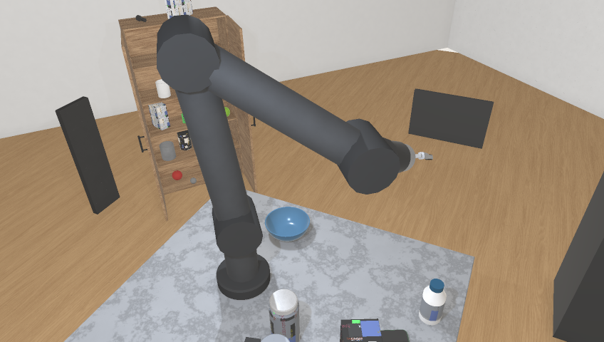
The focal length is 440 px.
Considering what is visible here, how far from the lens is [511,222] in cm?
269.3

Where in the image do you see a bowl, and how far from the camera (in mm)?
[287,223], 1303 mm

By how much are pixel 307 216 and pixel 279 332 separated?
399 mm

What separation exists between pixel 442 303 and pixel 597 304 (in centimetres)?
129.9

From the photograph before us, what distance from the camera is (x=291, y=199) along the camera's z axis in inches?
114.56

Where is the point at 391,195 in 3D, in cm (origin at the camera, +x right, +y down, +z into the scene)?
(59.3, 16.3, 292.9)

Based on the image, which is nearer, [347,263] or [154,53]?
[347,263]

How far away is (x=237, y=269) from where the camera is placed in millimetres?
1060

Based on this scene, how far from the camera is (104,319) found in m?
1.045

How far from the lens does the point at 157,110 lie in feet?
8.890

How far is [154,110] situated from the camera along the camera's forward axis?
273.1 centimetres

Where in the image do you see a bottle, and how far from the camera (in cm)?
(432,302), 97.5 cm

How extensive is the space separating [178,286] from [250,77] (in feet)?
2.034

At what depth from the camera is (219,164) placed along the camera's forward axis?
880mm

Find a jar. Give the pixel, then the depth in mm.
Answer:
(285, 314), 902 mm

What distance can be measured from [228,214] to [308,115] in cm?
30.6

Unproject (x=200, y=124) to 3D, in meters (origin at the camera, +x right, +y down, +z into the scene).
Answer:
(-0.189, -0.087, 0.822)

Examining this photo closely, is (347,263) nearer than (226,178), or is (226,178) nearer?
(226,178)

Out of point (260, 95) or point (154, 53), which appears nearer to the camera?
point (260, 95)

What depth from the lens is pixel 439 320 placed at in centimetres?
101.9
